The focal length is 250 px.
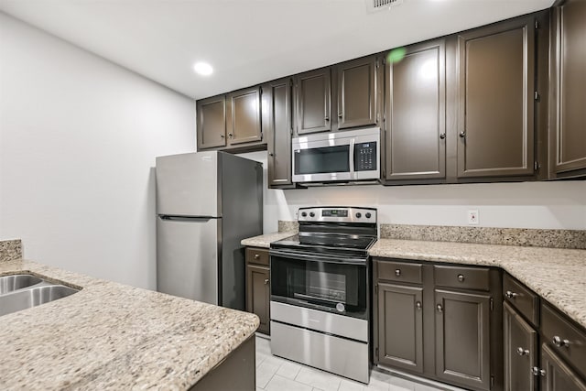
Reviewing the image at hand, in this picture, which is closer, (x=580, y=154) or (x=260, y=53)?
(x=580, y=154)

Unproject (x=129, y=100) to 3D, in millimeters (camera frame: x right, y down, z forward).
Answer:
(-1484, -865, 2273)

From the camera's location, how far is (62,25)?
169cm

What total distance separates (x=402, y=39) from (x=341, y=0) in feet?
2.09

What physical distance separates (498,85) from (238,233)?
230cm

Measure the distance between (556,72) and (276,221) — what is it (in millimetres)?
2391

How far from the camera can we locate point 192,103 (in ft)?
9.59

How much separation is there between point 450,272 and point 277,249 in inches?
46.6

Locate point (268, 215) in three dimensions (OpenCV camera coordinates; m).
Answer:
(-0.27, 0.22, 2.79)

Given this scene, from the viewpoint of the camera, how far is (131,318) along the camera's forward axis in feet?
2.38

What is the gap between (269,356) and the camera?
6.61 feet

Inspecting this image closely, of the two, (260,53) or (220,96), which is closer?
(260,53)

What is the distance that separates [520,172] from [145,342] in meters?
2.21

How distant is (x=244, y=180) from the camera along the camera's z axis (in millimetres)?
2447

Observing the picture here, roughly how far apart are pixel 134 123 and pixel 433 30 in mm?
2570

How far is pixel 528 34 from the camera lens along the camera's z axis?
1.63 m

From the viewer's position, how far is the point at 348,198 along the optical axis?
7.97 feet

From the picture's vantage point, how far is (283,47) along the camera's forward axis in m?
1.96

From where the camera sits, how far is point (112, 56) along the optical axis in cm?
205

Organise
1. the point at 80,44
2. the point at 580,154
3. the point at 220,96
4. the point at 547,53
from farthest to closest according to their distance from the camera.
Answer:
the point at 220,96, the point at 80,44, the point at 547,53, the point at 580,154

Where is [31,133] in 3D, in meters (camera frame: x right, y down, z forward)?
(-1.75, -0.42, 1.67)

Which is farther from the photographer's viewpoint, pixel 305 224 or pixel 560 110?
pixel 305 224

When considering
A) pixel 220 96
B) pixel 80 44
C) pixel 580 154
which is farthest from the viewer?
pixel 220 96
